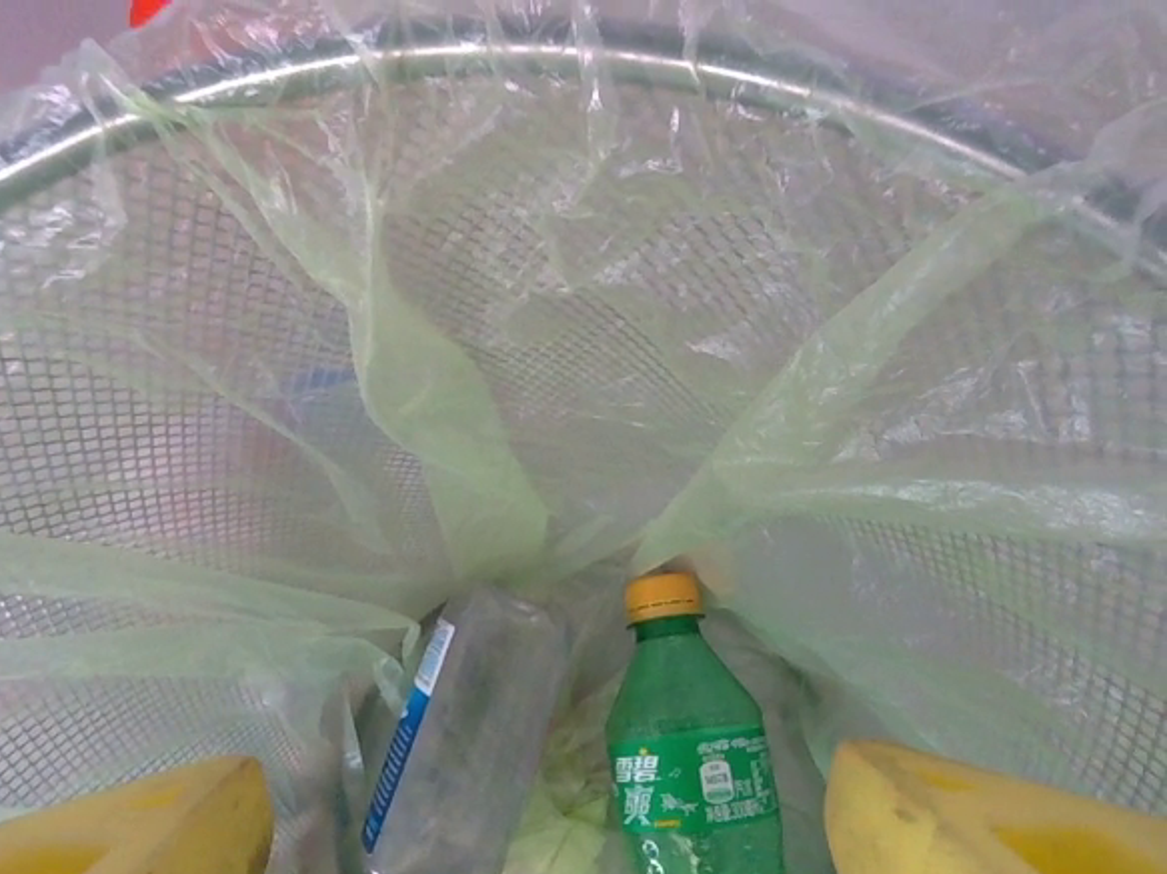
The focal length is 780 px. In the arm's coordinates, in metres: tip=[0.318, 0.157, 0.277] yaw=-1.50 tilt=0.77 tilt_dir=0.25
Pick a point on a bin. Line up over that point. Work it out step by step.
Bin: pixel (487, 61)
Where the gripper would land: (645, 755)
Gap right in the image ≈ -0.001 m
Gap up in the image ≈ 0.088 m
Image right, in the arm's axes = (cos(yaw), sin(yaw)) = (cos(-1.50), sin(-1.50)) = (0.071, -0.997)
Image up, in the arm's axes = (-sin(yaw), cos(yaw)) = (0.997, 0.071)
Move = gap right × image right + gap up × image up = -0.001 × (0.071, -0.997) + 0.088 × (0.997, 0.071) = (0.088, 0.007) m
New position = tip + move = (0.318, 0.157) + (0.088, 0.007) = (0.406, 0.164) m
Distance to move = √(0.088² + 0.007²) = 0.088 m
Lined up before the move (within 0.02 m)? 0.088 ≥ 0.02, so no
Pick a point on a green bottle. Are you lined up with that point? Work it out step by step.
Green bottle: pixel (697, 781)
Where the gripper would land: (645, 755)
Gap right in the image ≈ 0.017 m
Gap up in the image ≈ -0.009 m
Image right, in the arm's axes = (cos(yaw), sin(yaw)) = (cos(-1.50), sin(-1.50)) = (0.071, -0.997)
Image up, in the arm's axes = (-sin(yaw), cos(yaw)) = (0.997, 0.071)
Move = gap right × image right + gap up × image up = 0.017 × (0.071, -0.997) + (-0.009) × (0.997, 0.071) = (-0.008, -0.018) m
New position = tip + move = (0.318, 0.157) + (-0.008, -0.018) = (0.310, 0.139) m
Distance to move = √((-0.008)² + (-0.018)²) = 0.01970 m
Lined up (within 0.02 m)? 0.01970 < 0.02, so yes
